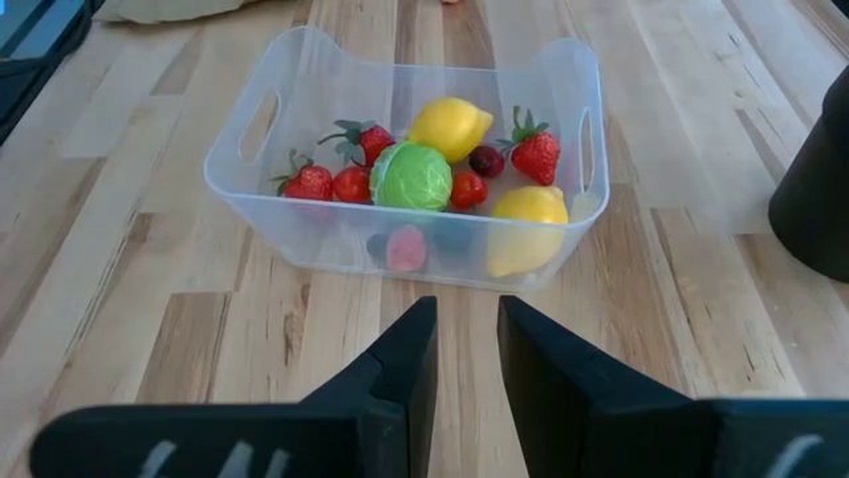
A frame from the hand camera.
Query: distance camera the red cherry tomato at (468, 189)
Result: Close to 276 mm.
